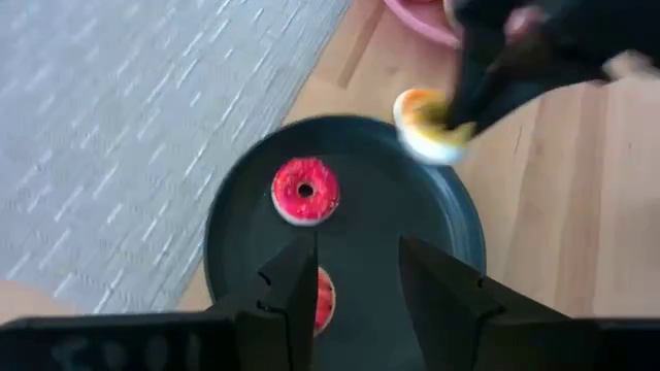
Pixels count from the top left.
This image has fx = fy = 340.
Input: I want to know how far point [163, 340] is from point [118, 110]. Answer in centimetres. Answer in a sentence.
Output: That's roughly 30.4 cm.
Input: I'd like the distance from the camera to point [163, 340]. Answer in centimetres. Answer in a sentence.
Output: It's 3.5 cm away.
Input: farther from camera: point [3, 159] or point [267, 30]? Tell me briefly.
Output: Looks like point [267, 30].
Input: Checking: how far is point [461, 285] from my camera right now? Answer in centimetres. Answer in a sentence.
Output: The camera is 7.1 cm from point [461, 285].
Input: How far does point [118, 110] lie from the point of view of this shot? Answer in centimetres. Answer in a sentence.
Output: The depth is 27.9 cm.
